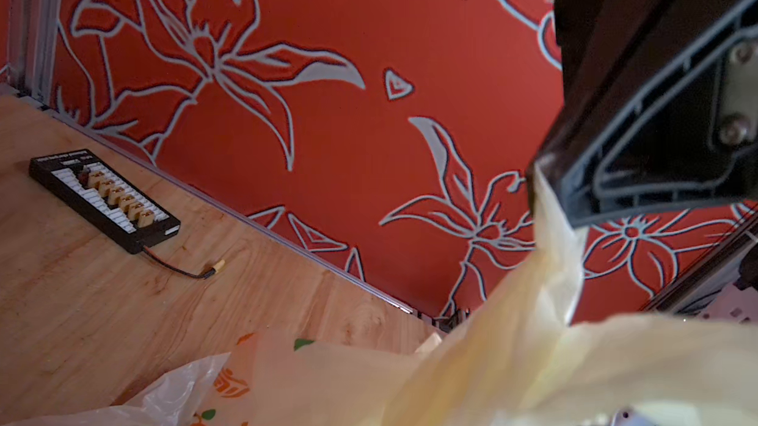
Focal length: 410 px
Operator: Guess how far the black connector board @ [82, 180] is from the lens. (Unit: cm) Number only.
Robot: 46.3
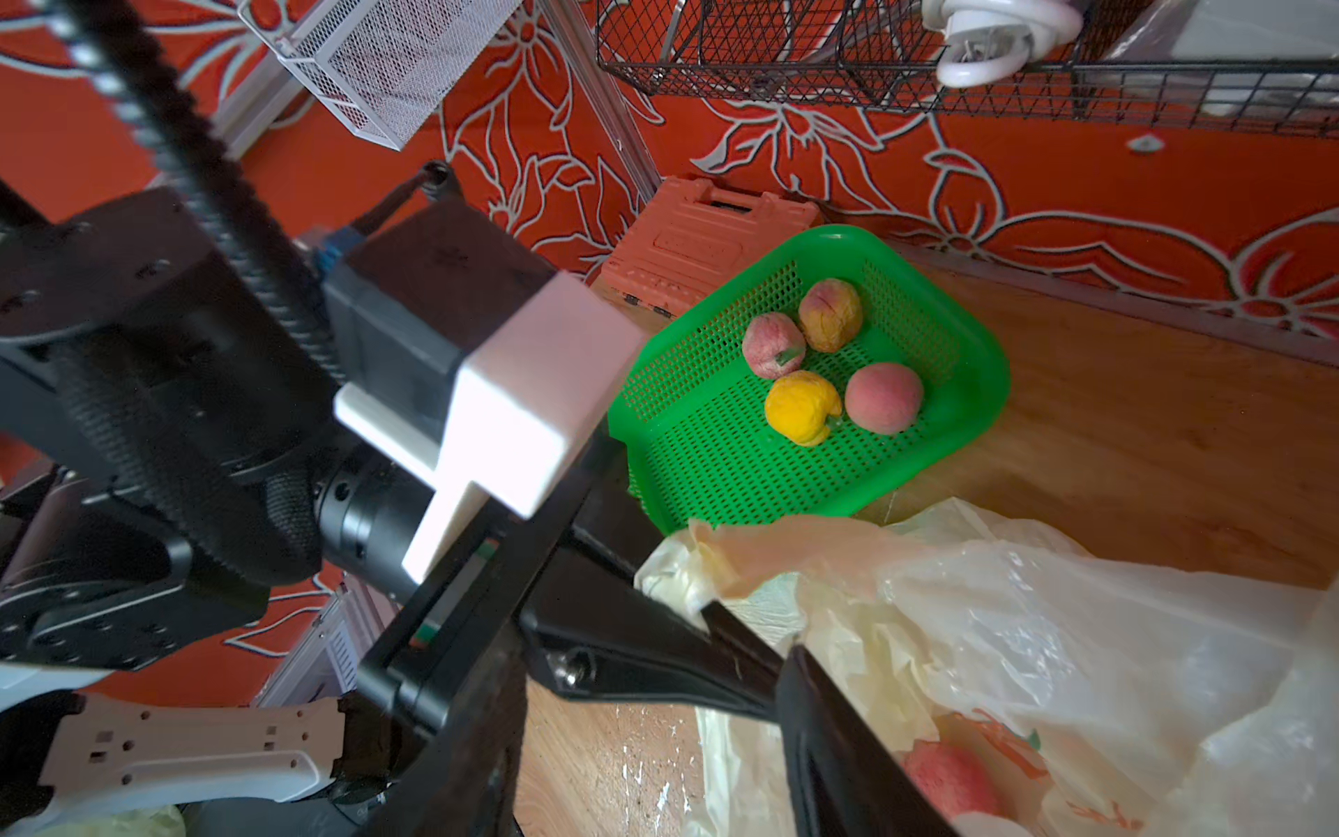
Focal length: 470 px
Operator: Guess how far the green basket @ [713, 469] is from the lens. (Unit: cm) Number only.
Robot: 53.7
